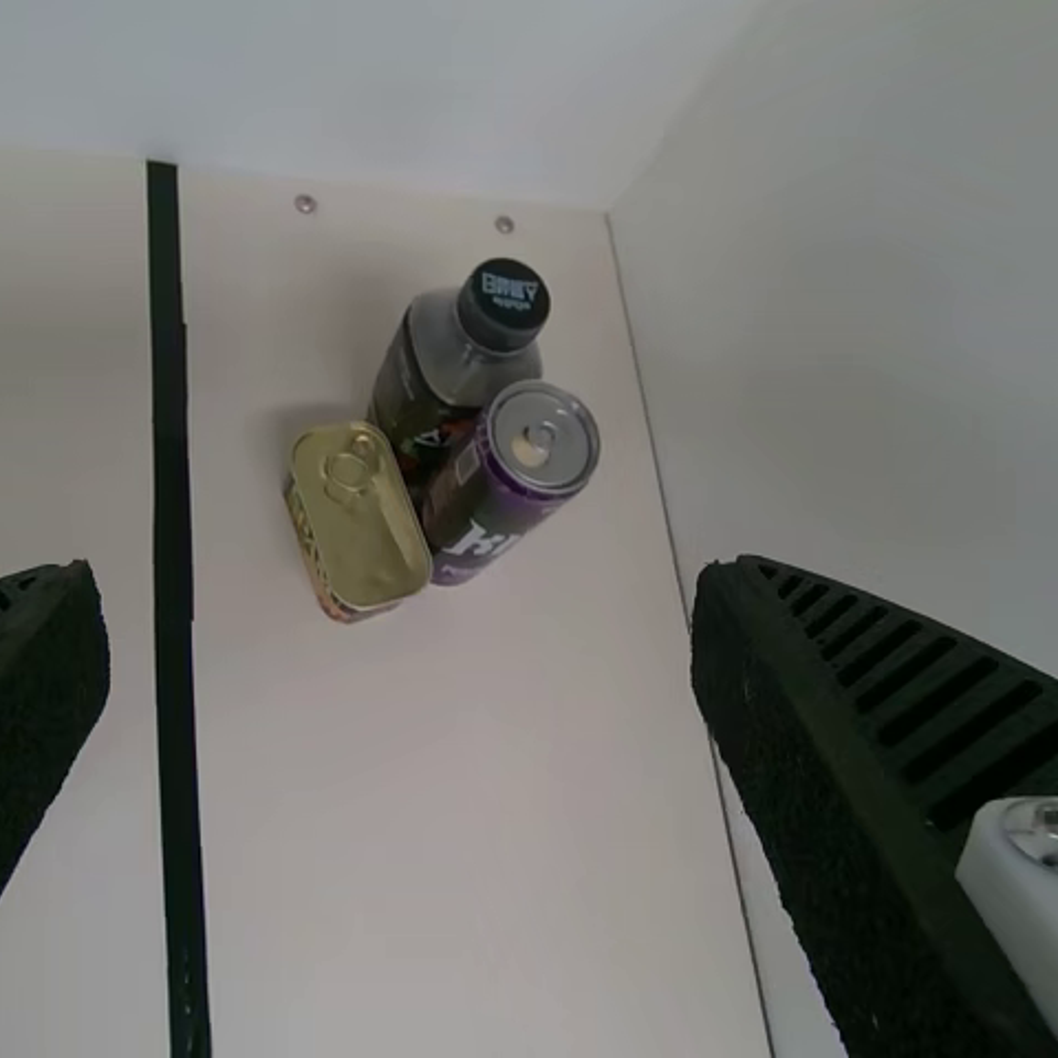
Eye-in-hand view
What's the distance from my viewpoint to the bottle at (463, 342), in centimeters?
40.1 cm
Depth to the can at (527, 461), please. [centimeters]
38.0 cm
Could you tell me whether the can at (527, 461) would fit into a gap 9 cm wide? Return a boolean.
true
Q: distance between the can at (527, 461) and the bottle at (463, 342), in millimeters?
67 mm
